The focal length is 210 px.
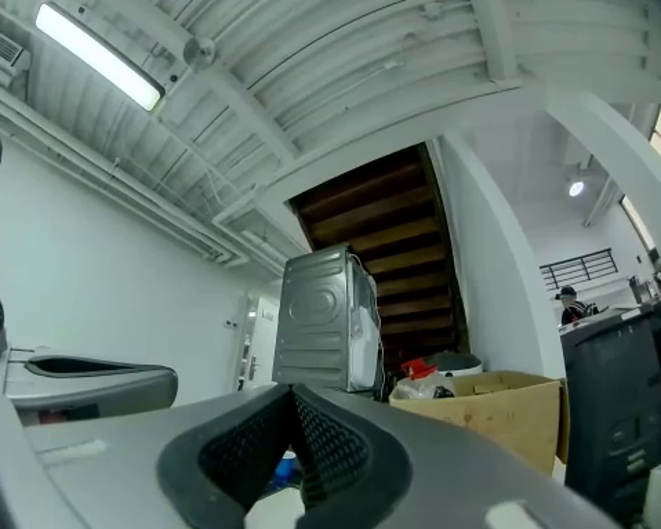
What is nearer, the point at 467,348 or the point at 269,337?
the point at 467,348

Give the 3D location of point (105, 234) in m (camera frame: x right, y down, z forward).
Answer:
(-2.111, -0.356, 1.316)

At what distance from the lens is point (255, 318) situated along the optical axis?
2708mm

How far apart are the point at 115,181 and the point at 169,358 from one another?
71.09 inches

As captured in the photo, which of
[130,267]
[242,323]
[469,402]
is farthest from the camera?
[242,323]

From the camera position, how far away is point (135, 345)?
135.9 centimetres

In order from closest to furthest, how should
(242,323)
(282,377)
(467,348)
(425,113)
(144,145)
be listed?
(282,377)
(425,113)
(144,145)
(467,348)
(242,323)

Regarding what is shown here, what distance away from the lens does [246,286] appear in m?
2.816

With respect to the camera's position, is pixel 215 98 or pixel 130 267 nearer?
pixel 215 98

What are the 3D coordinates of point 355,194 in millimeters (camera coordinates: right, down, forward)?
(218, -599, 1772)

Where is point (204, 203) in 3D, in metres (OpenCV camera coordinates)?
(-1.353, -0.701, 2.016)

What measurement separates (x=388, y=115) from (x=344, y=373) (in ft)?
5.005

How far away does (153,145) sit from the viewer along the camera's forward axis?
52.97 inches

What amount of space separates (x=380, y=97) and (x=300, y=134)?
64.4 centimetres

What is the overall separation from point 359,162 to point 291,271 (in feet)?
3.038

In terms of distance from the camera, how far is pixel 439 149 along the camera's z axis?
60.03 inches

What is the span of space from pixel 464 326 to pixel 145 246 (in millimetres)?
3588

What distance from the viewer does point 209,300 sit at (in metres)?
2.233

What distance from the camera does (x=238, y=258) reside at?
7.897 feet

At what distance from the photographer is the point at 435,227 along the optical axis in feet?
5.673

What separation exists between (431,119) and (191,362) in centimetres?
300.2

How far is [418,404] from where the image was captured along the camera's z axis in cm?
51.8
